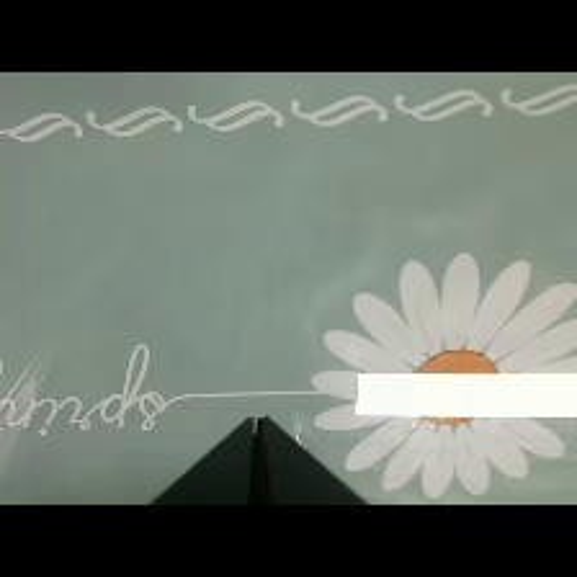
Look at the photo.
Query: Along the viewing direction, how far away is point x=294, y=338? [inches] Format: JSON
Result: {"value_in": 9.7}
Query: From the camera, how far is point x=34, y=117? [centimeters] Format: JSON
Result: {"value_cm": 21.4}
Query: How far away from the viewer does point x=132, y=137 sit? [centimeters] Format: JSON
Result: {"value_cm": 21.5}
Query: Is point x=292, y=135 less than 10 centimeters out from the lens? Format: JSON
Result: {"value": false}
